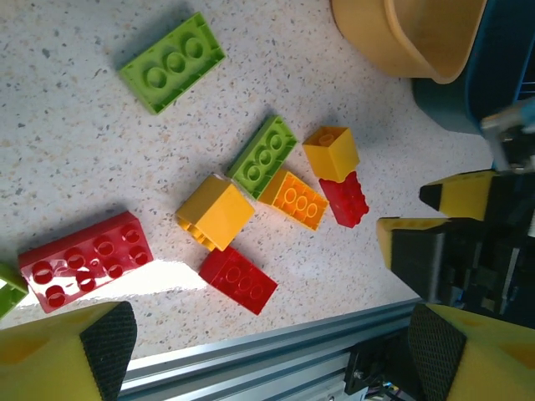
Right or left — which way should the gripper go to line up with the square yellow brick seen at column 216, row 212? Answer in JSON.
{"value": "left"}
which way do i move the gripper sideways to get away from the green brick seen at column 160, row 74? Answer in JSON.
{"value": "right"}
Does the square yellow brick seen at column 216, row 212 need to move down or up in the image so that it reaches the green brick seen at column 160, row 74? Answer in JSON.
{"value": "up"}
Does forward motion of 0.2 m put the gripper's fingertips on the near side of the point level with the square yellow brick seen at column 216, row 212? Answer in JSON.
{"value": false}
